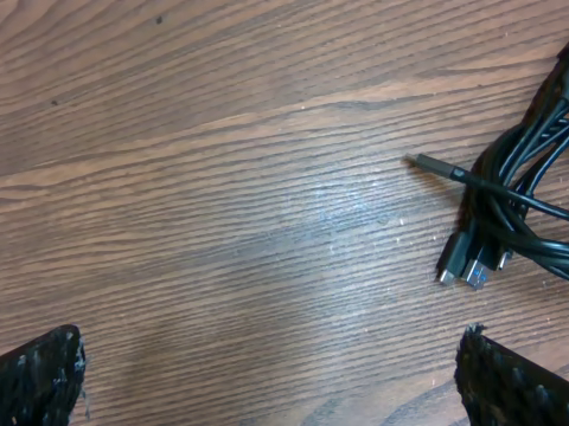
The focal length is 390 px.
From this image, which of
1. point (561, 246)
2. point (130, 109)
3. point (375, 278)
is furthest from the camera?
point (130, 109)

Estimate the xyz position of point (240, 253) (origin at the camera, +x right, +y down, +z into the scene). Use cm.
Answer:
(-2.4, 2.2, 21.1)

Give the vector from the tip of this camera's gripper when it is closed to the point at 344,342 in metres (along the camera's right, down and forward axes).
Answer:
(0.034, 0.033, 0.105)

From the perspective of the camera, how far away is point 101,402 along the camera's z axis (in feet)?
0.64

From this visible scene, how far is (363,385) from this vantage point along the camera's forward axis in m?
0.20

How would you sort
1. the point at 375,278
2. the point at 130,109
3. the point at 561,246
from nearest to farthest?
the point at 561,246, the point at 375,278, the point at 130,109

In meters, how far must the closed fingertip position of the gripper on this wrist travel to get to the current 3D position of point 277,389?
0.12

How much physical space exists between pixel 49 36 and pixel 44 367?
0.24 m

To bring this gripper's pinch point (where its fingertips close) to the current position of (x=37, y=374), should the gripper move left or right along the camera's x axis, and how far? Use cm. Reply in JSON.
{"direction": "left", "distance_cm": 4.7}

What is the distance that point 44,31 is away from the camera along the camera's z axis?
0.24 metres

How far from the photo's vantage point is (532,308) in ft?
0.67

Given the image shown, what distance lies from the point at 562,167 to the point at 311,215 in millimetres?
146

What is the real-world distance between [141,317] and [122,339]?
15 mm

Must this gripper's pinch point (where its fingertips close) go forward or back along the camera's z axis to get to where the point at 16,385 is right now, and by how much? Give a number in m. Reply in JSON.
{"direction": "back", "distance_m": 0.026}

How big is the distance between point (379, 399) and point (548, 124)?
169 millimetres

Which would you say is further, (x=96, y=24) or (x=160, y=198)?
(x=96, y=24)

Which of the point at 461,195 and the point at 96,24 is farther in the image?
the point at 96,24

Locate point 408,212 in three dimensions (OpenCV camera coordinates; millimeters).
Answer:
(68, 0, 215)

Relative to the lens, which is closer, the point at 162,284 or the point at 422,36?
the point at 162,284

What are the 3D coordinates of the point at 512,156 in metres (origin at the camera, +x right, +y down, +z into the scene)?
(0.120, -0.030, 0.205)

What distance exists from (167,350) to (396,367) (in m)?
0.12

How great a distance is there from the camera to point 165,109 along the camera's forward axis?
231mm

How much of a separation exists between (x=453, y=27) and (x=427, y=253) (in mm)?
144

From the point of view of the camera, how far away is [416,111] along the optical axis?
0.23 metres

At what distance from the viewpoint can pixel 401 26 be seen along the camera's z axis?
9.52 inches

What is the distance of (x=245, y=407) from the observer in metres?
0.19

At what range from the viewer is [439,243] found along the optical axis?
21.1 cm
